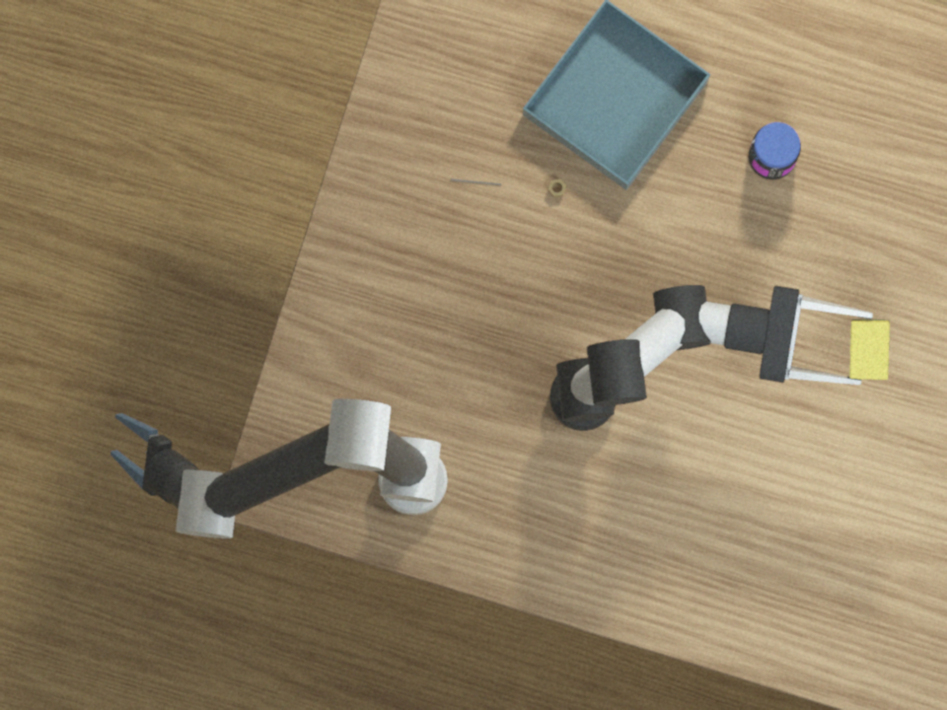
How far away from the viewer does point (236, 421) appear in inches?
225.25

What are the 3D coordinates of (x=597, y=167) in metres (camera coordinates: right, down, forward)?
(0.198, -0.301, 4.897)

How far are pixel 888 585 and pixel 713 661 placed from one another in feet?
0.988

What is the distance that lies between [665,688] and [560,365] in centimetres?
110.9

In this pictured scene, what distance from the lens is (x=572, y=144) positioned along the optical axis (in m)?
4.870

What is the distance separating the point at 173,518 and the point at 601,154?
4.139 feet

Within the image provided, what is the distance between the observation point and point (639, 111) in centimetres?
492.3

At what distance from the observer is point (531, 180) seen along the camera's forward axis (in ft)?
16.110

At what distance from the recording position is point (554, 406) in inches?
189.89

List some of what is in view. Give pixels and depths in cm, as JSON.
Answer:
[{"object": "jar", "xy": [774, 151], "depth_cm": 481.7}, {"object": "tray", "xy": [616, 94], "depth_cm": 492.7}]

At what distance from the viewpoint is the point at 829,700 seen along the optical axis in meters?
4.790

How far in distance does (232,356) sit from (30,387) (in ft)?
1.257

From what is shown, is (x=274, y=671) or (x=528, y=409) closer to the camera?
(x=528, y=409)

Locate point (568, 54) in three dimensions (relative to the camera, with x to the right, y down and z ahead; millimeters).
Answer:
(153, -483, 4915)

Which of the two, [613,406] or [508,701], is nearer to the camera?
[613,406]

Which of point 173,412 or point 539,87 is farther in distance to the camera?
point 173,412

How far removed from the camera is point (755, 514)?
4833 mm

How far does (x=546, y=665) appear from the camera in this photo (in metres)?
5.654
